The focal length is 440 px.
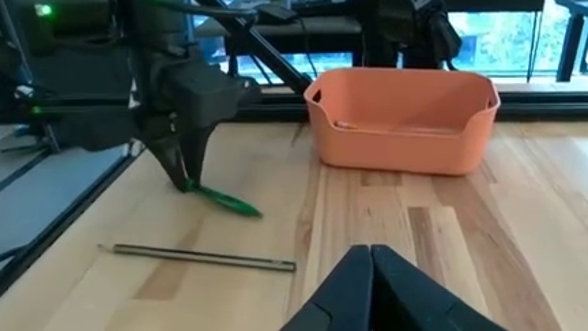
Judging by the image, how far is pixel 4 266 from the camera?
1.204 ft

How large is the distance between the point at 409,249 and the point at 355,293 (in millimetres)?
299

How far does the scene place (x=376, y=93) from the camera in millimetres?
571

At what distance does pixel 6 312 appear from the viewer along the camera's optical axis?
32.8cm

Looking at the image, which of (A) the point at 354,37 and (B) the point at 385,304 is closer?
(B) the point at 385,304

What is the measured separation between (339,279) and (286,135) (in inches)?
20.27

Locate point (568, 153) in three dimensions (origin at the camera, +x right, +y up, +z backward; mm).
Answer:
(327, 15, -499)

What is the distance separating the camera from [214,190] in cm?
47.3

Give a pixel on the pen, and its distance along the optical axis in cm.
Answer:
(223, 200), 44.1 cm

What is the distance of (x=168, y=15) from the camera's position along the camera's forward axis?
1.189 feet

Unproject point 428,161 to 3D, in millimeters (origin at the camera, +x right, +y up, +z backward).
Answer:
(143, 4, -460)

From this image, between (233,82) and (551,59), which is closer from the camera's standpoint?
(233,82)

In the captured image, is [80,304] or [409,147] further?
[409,147]

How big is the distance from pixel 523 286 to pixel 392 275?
28.1 centimetres

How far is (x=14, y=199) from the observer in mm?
2192

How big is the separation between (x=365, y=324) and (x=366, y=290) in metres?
0.01

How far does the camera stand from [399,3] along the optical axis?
0.54 m

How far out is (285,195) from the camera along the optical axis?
1.484ft
